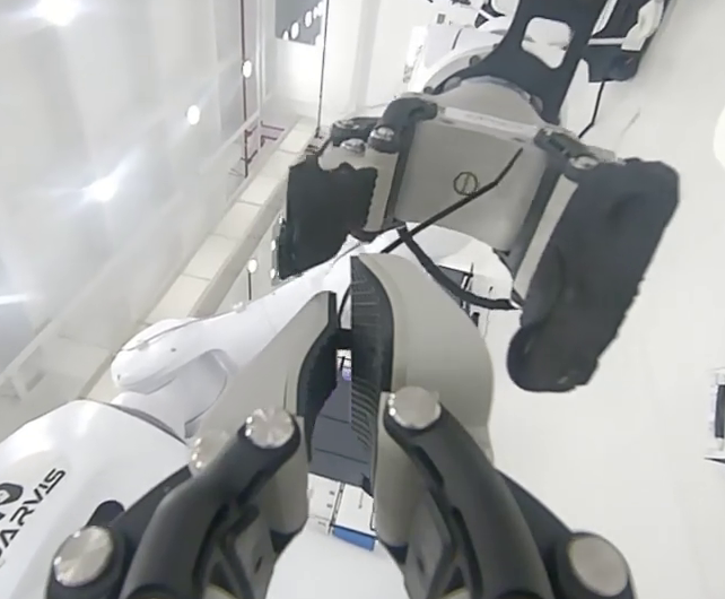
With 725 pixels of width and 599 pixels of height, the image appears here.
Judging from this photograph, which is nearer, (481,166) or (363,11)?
(481,166)

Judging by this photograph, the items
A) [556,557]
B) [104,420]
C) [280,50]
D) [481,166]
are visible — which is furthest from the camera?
[280,50]

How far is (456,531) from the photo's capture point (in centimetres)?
7.3

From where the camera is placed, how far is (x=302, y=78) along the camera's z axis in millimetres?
8374

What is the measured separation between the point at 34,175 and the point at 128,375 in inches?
230.96

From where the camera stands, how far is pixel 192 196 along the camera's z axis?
7.53 metres

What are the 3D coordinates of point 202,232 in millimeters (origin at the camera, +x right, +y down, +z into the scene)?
(-2573, -1081, 7914)

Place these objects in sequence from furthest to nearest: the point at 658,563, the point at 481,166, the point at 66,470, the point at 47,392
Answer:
the point at 47,392 → the point at 658,563 → the point at 66,470 → the point at 481,166

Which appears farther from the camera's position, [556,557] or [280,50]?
[280,50]

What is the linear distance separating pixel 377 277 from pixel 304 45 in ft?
29.39

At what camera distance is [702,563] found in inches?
55.17

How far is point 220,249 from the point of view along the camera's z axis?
25.659 ft

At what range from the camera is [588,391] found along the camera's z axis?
7.647 ft

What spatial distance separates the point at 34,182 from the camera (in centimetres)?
521.8

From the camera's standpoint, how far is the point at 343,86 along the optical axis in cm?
818.5

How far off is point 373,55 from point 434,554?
336.42 inches

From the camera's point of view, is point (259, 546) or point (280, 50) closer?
point (259, 546)

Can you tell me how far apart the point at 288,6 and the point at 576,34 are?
8875 millimetres

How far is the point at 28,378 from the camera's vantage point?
5.66 m

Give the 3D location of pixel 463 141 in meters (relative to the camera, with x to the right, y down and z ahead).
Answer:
(0.034, -0.054, 0.173)

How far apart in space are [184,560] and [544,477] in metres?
2.83

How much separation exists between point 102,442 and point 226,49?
8.29 meters

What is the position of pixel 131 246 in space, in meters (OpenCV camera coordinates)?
(-3.150, -0.718, 6.659)
